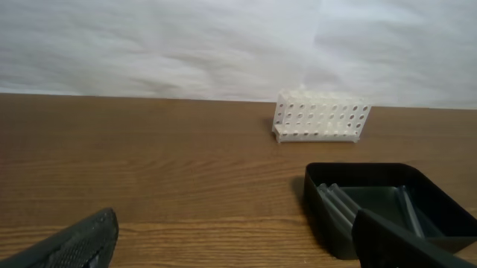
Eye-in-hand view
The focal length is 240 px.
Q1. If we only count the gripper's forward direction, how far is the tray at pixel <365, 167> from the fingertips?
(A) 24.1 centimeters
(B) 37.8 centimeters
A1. (A)

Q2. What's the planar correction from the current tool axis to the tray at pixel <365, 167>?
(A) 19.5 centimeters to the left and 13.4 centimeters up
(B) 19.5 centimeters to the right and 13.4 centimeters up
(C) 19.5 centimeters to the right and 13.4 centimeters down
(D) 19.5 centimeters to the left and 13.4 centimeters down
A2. (C)

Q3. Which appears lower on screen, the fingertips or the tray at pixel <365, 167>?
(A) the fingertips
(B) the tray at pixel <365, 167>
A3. (A)

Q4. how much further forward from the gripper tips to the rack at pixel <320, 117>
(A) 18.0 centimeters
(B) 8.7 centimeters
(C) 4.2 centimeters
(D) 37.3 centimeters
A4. (D)

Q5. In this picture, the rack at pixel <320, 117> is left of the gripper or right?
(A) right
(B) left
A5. (A)

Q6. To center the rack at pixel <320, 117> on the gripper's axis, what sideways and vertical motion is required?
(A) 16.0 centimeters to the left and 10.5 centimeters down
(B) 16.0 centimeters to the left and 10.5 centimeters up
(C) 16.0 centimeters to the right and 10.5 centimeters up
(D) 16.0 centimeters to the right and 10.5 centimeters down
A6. (D)

